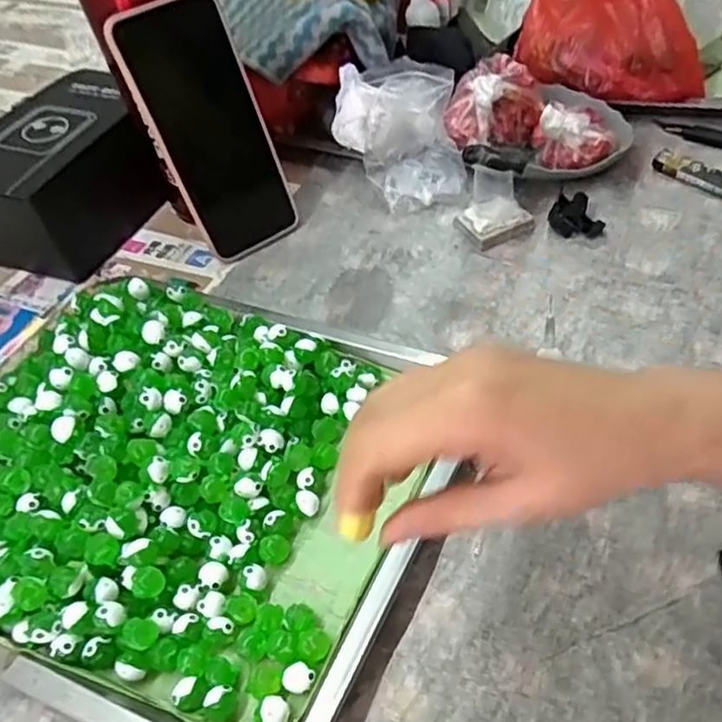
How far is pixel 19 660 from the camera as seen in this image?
30.7cm

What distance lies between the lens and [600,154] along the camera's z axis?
0.53m

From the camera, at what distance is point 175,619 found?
316mm

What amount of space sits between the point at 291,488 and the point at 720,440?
0.23 meters

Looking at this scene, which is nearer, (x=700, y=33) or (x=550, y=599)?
(x=550, y=599)

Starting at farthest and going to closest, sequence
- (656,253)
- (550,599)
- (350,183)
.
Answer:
(350,183) > (656,253) > (550,599)

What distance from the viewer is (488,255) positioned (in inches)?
19.52

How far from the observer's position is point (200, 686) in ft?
0.95

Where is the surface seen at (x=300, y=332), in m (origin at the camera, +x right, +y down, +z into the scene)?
(-0.037, -0.016, 0.436)

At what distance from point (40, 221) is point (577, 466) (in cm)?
44.7

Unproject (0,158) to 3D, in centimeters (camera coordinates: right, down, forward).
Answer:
(-25.7, -14.0, 53.4)

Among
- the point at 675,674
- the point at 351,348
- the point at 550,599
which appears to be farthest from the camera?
the point at 351,348

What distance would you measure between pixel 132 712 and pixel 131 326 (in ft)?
0.79

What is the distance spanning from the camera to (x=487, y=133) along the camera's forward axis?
1.767ft

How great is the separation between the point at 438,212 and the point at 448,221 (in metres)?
0.02

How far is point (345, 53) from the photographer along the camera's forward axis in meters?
0.61

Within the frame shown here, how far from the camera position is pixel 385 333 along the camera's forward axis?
451 mm

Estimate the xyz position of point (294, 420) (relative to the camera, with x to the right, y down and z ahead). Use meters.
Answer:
(-0.038, 0.038, 0.389)

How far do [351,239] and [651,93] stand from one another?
292 mm

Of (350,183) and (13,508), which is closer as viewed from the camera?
(13,508)

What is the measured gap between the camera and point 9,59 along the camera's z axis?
0.85 m

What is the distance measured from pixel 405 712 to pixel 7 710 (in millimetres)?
195

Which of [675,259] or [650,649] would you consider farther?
[675,259]
